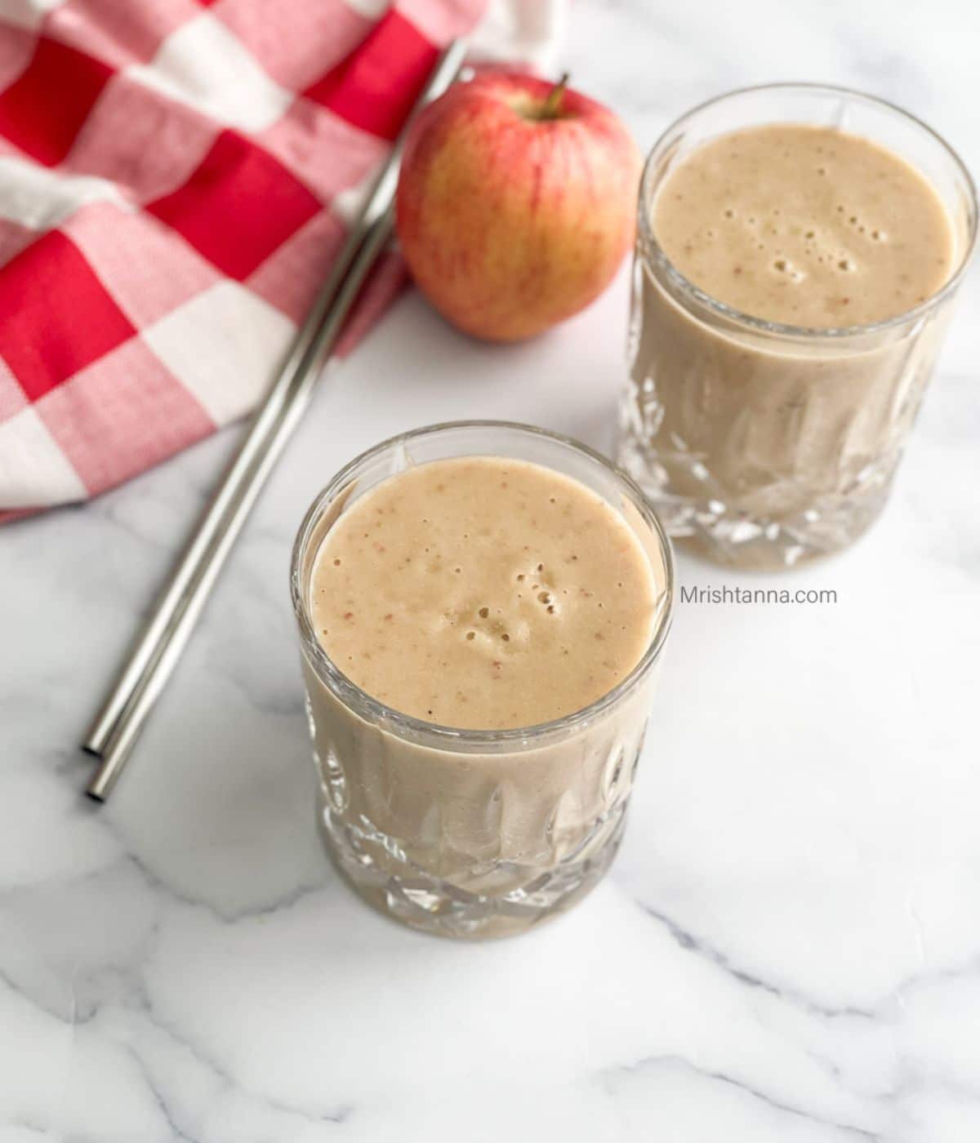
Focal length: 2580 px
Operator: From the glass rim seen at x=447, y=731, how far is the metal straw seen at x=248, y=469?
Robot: 16.5 cm
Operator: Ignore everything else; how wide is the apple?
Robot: 6.9 cm
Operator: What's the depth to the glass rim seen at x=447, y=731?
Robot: 53.4 cm
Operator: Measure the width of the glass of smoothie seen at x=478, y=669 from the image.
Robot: 7.8 cm
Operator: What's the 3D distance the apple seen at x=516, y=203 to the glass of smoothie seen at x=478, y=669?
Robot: 15.9 cm
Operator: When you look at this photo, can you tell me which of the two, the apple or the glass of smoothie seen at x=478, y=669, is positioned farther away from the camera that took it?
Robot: the apple
